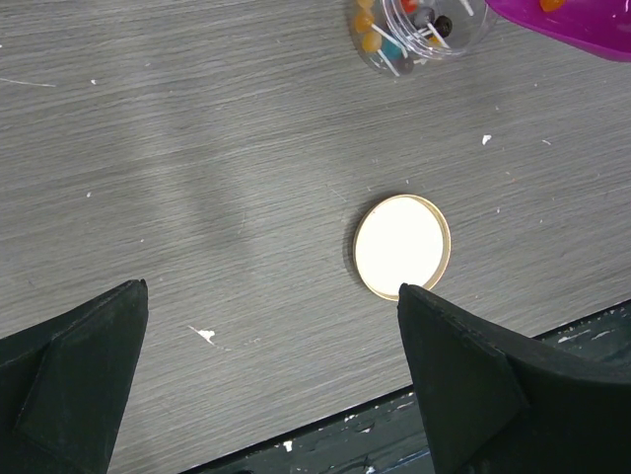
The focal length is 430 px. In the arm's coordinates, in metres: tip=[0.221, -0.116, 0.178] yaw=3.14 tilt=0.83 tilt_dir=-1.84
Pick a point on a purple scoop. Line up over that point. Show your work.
Purple scoop: pixel (625, 30)
Spot straight below the gripper: (211, 248)
Gap right in the picture ≈ 0.216 m
Gap up in the picture ≈ 0.127 m
Picture right, in the arm's axes = (cos(yaw), sin(yaw)) = (cos(3.14), sin(3.14)) = (-1.000, 0.002)
Picture up, in the arm's axes = (-sin(yaw), cos(yaw)) = (-0.002, -1.000)
Move = gap right · picture right + gap up · picture up = 0.216 · (-1.000, 0.002) + 0.127 · (-0.002, -1.000) = (-0.216, -0.127) m
New position = tip + move = (0.221, -0.116) + (-0.216, -0.127) = (0.005, -0.243) m
Distance to move = √((-0.216)² + (-0.127)²) = 0.251 m
Lined up already (within 0.02 m)? 0.251 ≥ 0.02, so no
